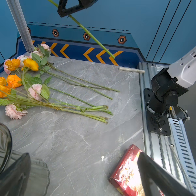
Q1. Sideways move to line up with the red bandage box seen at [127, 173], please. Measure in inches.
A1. right: 4 in

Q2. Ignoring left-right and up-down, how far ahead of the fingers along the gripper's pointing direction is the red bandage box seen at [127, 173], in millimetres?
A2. about 95 mm

